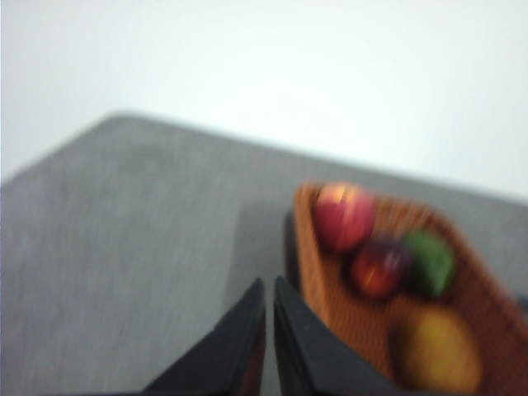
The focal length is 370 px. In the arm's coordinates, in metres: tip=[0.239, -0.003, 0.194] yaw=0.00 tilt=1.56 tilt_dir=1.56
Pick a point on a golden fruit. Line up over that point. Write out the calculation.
Golden fruit: at (437, 351)
Where the gripper would land: below the image
Offset right in the image ≈ 0.148 m
Offset up in the image ≈ 0.114 m
Image right, in the arm's axes = (cos(yaw), sin(yaw)) = (cos(0.00), sin(0.00)) = (1.000, 0.000)
Image up, in the arm's axes = (-sin(yaw), cos(yaw)) = (0.000, 1.000)
Move = offset right × image right + offset up × image up = 0.148 × (1.000, 0.000) + 0.114 × (0.000, 1.000) = (0.148, 0.114) m
Goal = tip + move = (0.239, -0.003) + (0.148, 0.114) = (0.387, 0.111) m
Distance to move = √(0.148² + 0.114²) = 0.187 m
Lined up to begin with (within 0.02 m)? 0.187 ≥ 0.02, so no
